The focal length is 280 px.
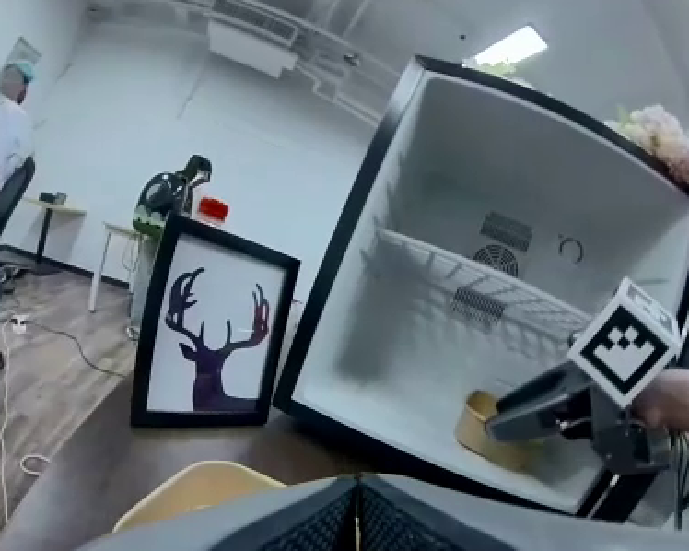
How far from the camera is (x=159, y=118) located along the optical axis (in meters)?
2.760

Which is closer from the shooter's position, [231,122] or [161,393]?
[161,393]

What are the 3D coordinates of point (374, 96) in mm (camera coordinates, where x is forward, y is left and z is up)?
(3062, -321, 2071)

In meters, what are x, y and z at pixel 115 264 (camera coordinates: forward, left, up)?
(2.736, 2.584, 0.238)

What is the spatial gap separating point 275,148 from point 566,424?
11.513ft

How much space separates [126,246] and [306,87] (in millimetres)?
2726

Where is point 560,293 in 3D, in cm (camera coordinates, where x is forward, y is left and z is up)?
(41.0, -37.5, -1.6)

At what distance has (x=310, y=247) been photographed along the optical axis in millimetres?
3352

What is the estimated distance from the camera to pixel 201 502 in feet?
0.480

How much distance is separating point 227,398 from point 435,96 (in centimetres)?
43.0

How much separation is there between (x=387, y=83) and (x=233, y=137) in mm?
1777

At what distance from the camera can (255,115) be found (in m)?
3.064

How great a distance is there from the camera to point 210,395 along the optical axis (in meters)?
0.262

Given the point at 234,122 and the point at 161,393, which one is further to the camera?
the point at 234,122

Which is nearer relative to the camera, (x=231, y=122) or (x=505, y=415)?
(x=505, y=415)

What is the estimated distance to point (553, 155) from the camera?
1.009 feet

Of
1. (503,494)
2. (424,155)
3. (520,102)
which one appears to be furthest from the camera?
(424,155)

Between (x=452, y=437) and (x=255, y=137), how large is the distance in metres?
3.503

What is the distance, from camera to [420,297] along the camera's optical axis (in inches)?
18.70

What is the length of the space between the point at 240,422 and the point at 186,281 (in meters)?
0.167

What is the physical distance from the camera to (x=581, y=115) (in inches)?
9.97

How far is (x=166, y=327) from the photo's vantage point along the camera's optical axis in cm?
24.0

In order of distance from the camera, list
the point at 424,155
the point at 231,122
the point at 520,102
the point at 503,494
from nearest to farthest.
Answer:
the point at 503,494, the point at 520,102, the point at 424,155, the point at 231,122
